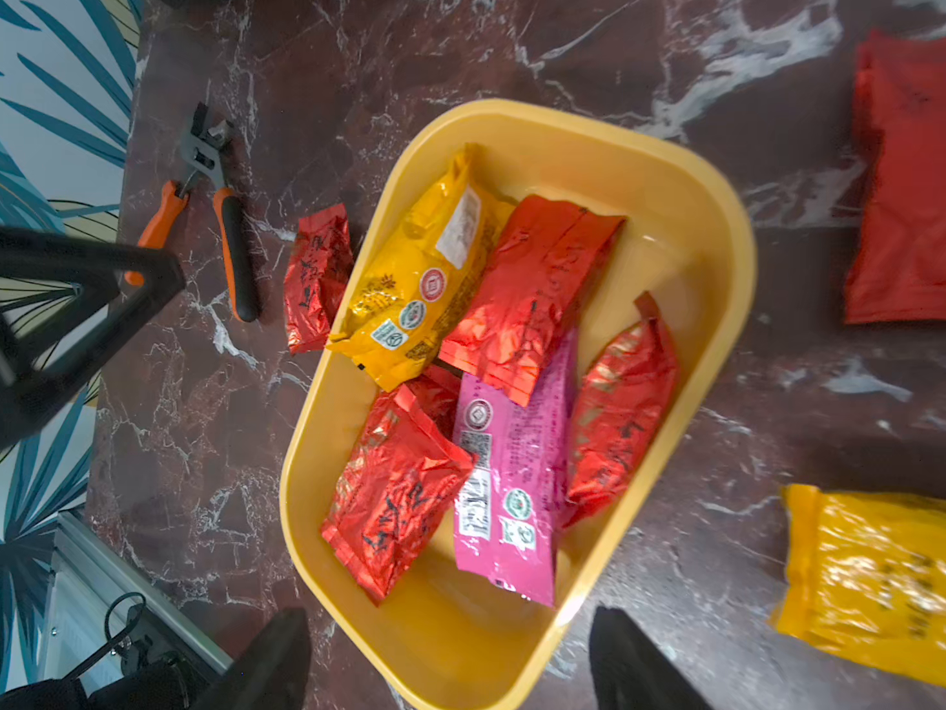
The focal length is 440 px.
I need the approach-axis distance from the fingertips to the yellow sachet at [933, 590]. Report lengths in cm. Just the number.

3.6

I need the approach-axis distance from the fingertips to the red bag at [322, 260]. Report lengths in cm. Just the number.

22.2

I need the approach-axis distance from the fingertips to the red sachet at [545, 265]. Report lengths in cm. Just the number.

14.5

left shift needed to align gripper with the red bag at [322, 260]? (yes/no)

Yes

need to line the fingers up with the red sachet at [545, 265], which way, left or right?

right

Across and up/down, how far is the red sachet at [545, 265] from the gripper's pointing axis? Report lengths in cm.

right 4.5, up 4.1

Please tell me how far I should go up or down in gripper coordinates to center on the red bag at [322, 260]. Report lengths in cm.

up 2.7

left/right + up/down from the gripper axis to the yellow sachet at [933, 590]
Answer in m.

right 0.156, down 0.031

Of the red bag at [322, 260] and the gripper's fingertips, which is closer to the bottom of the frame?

The gripper's fingertips

